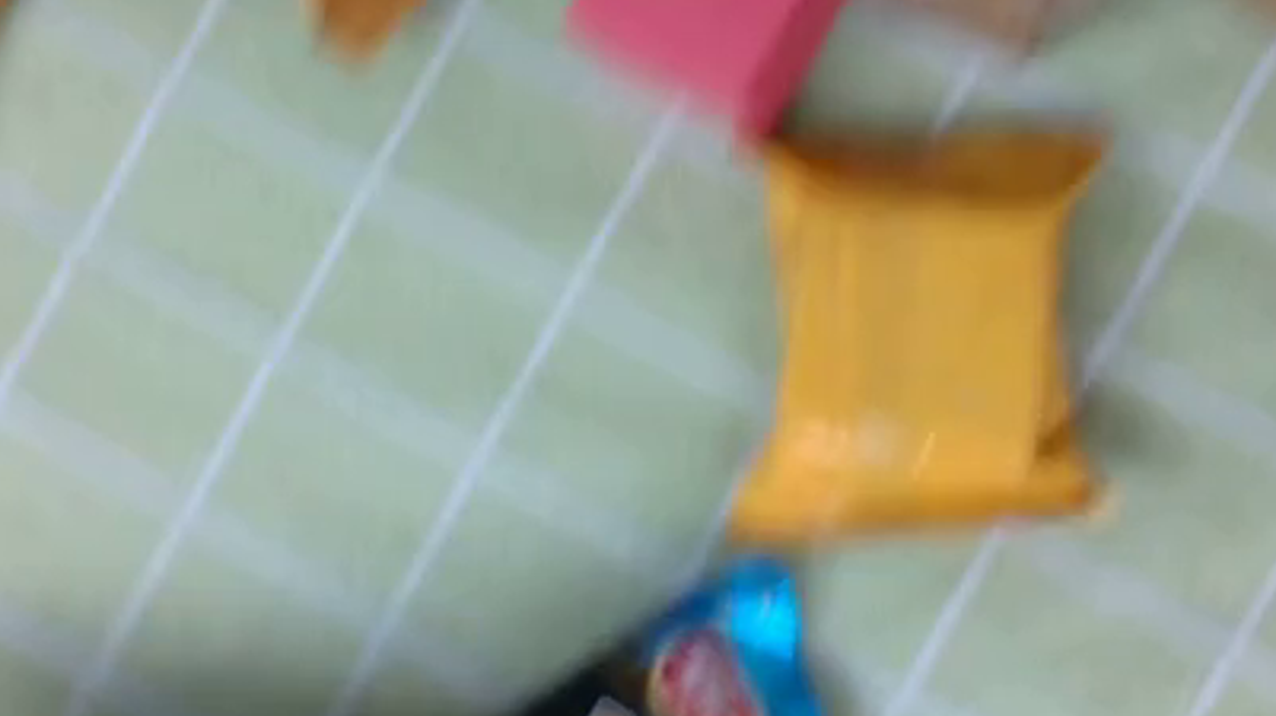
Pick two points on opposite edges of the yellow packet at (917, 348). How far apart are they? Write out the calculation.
True span: about 7.9 cm
Endpoints: (912, 527), (923, 136)
Apparent span = sqrt((923 - 912)^2 + (527 - 136)^2) = 391 px
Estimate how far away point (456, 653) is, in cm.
39.3
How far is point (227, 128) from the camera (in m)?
0.406
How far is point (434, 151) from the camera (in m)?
0.399
